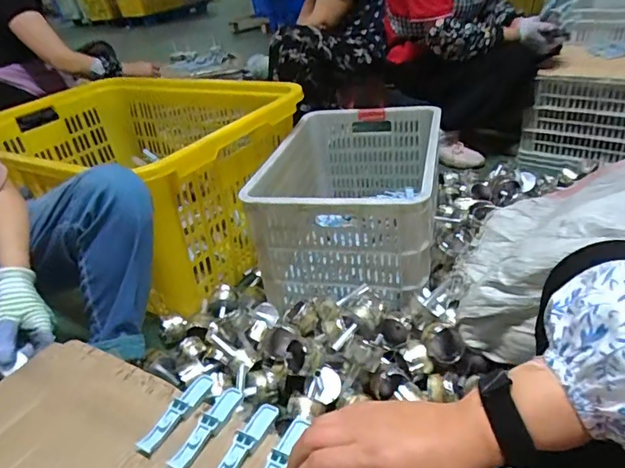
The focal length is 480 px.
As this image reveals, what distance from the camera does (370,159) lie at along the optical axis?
1.364 metres

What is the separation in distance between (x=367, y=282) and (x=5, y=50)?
65.12 inches

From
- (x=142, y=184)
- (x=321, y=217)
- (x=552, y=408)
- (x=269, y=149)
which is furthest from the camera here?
(x=269, y=149)

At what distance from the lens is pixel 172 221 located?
0.971 m

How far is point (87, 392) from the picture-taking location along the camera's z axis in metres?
0.547

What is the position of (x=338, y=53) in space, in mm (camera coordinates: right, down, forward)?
(100, -689, 1832)

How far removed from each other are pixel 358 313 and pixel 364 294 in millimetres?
99

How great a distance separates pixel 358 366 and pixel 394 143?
2.355 ft

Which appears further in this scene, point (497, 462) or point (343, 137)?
point (343, 137)

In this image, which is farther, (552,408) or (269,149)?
(269,149)

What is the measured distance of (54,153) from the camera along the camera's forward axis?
1.521 meters

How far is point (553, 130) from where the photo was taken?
4.870ft

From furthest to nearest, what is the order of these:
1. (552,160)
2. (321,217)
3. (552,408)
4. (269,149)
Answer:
(552,160) → (269,149) → (321,217) → (552,408)

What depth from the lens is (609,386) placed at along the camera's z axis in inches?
11.74

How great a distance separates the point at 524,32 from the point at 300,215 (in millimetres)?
1020

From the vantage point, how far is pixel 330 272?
965 mm

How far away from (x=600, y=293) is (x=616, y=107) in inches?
49.78

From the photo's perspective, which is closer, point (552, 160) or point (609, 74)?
point (609, 74)

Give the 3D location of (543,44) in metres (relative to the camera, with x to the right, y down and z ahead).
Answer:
(0.686, -0.560, 1.417)

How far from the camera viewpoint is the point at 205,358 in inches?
36.24

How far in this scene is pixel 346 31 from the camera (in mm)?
1974

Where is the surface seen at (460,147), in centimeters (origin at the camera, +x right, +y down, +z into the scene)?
(50.9, -29.6, 164.1)

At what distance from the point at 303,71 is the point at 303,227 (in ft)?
3.443
